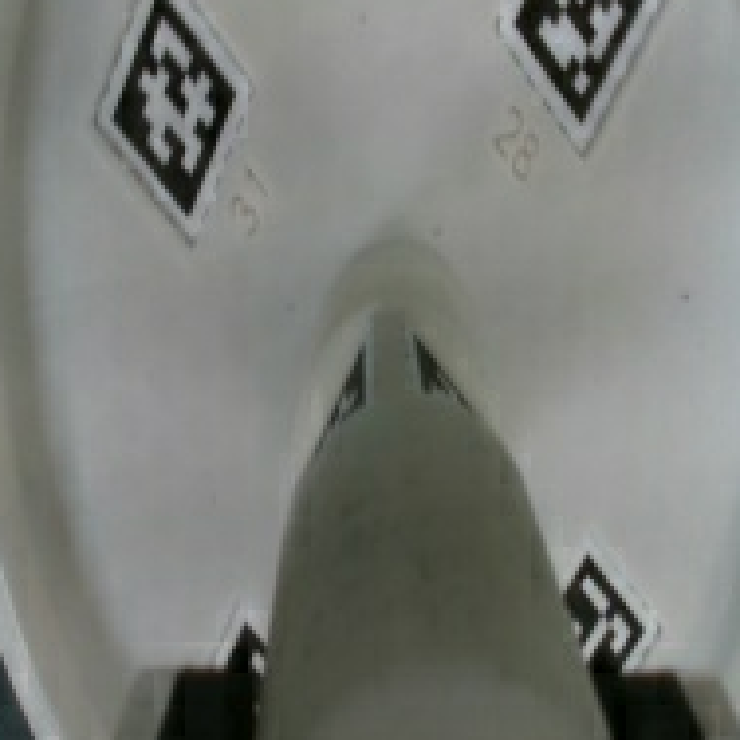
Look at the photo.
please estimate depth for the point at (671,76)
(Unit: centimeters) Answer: 13.3 cm
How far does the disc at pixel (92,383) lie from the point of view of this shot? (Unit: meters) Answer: 0.151 m
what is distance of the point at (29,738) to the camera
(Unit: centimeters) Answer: 17.9 cm
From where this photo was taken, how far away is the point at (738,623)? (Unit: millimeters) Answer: 154 mm
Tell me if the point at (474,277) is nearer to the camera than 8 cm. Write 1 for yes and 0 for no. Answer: 0
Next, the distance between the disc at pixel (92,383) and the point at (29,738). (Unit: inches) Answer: 2.8 in
